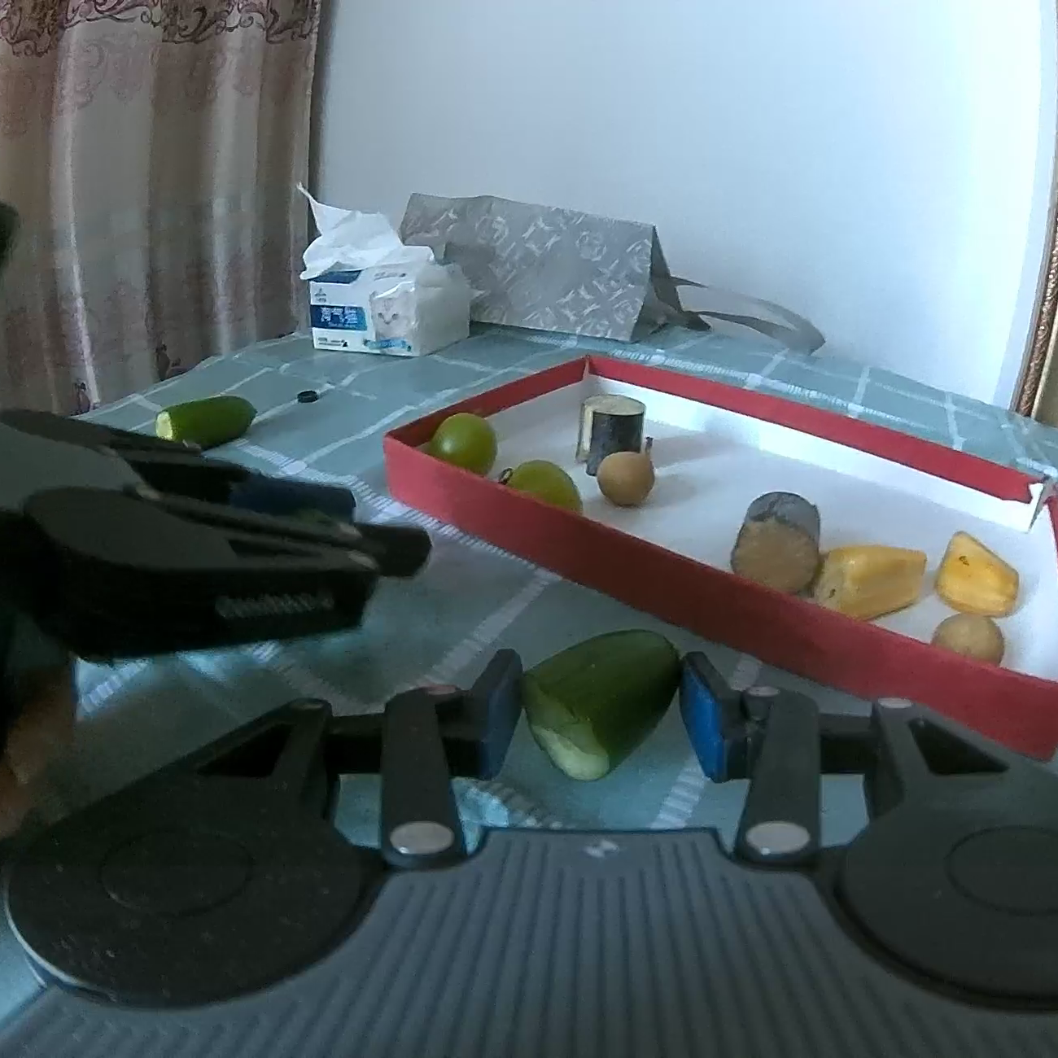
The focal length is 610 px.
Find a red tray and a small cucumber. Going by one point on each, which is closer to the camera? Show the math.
Red tray: at (1022, 710), depth ≈ 15.9 cm
Small cucumber: at (592, 699), depth ≈ 12.2 cm
Compare the depths: 12.2 < 15.9
Closer to the camera: small cucumber
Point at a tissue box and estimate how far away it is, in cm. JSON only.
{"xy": [389, 310], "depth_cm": 49.2}
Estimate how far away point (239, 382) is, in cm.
44.8
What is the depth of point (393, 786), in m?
0.066
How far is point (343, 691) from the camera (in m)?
0.182
